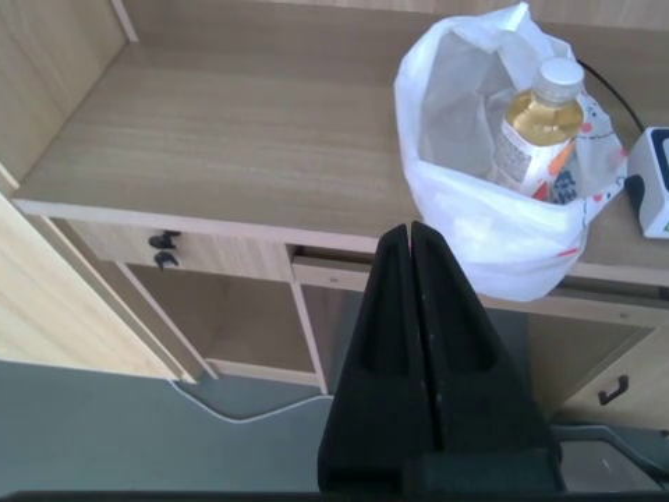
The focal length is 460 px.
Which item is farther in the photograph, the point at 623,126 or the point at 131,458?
the point at 131,458

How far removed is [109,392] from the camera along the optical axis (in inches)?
46.32

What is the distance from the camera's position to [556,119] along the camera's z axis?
1.326 feet

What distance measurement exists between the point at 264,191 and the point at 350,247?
0.414ft

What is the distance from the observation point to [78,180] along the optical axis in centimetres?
58.8

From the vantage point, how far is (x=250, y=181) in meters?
0.57

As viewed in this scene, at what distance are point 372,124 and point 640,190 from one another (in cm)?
33.5

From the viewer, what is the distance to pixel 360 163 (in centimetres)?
58.2

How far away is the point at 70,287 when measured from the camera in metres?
0.77

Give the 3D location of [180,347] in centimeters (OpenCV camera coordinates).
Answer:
(-34.0, 21.4, 103.5)

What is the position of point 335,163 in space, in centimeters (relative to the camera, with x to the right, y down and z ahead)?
(0.1, -11.0, 58.3)

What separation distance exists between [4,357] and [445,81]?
115.3 centimetres

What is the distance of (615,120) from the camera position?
0.60m

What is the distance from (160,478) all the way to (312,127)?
0.88 metres

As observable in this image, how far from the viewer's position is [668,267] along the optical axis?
47.7cm

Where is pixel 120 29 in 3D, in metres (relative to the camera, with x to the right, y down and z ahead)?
(-0.335, -0.347, 0.743)

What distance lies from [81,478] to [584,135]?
1203 mm

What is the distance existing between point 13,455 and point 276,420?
605 millimetres

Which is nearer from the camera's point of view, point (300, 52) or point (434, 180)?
point (434, 180)

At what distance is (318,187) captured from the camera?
1.840 ft

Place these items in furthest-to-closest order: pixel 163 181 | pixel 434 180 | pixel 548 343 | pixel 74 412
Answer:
pixel 74 412 > pixel 548 343 > pixel 163 181 > pixel 434 180

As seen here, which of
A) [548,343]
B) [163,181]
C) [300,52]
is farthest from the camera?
[548,343]

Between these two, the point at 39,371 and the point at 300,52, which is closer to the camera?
the point at 300,52
